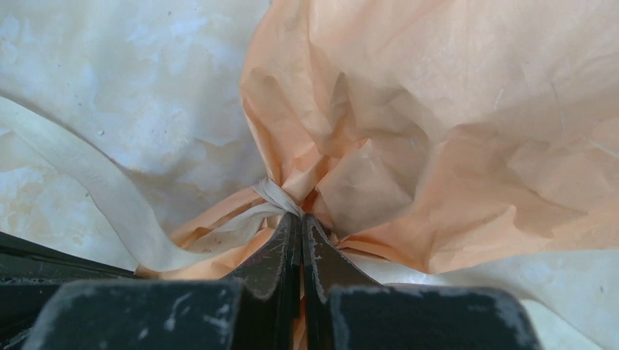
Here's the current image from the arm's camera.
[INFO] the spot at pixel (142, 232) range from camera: 7 in
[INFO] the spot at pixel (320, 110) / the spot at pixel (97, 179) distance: 6 in
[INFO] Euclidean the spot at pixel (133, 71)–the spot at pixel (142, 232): 4 in
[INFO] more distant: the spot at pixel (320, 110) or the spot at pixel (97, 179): the spot at pixel (97, 179)
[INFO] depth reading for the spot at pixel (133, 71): 8 in
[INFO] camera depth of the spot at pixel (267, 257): 4 in
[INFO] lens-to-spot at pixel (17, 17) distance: 8 in
